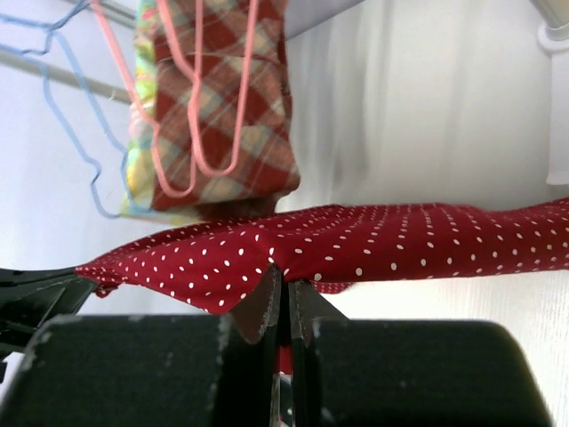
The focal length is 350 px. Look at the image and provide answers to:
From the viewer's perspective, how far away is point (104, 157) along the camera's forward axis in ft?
2.527

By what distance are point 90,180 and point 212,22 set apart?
0.485m

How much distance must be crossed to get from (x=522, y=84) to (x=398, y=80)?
0.610 feet

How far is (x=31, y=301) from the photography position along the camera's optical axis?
0.347m

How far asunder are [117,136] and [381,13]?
59.9 cm

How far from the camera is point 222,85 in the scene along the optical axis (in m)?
0.456

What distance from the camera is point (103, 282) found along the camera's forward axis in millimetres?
365

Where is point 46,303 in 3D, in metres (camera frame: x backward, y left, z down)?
(-0.354, 0.247, 0.089)

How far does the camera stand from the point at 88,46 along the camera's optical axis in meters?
0.732

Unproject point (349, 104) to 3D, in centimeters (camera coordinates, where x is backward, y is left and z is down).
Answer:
(-64.4, -11.0, -20.3)

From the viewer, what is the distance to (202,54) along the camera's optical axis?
44.1cm

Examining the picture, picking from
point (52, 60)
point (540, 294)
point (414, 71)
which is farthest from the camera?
point (52, 60)

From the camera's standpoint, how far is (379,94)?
59.7 cm

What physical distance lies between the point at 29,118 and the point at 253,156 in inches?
20.17

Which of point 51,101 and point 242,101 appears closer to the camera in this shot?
point 242,101

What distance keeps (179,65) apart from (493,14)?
41.9 centimetres

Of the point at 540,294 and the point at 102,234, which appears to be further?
the point at 102,234

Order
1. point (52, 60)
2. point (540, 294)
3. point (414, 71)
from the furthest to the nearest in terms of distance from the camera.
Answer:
point (52, 60) → point (414, 71) → point (540, 294)

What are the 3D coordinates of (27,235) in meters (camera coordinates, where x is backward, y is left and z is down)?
(-0.691, 0.520, 0.039)

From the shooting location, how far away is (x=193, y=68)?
437 millimetres

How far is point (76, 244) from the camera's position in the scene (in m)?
0.747

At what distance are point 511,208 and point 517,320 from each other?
13.4 centimetres
